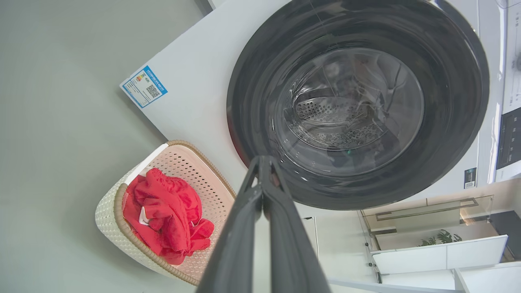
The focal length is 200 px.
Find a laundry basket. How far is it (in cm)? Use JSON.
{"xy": [176, 158], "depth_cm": 47.6}
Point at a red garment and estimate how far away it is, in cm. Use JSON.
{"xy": [178, 232], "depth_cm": 39.9}
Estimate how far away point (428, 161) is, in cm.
40.5
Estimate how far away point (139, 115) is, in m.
0.547
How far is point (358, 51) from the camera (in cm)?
34.4
